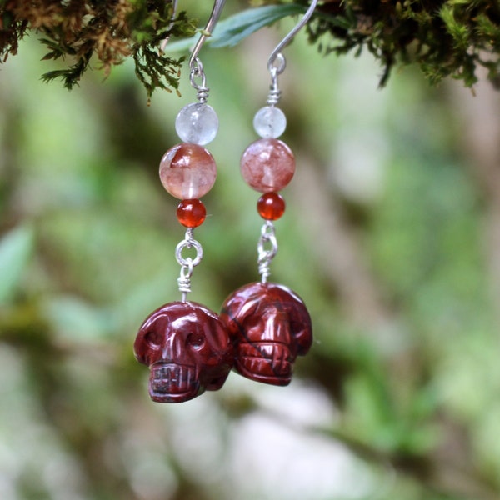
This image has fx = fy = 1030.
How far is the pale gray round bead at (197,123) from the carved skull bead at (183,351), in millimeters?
approx 33 mm

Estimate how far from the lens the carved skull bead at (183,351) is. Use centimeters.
13.8 cm, roughly.

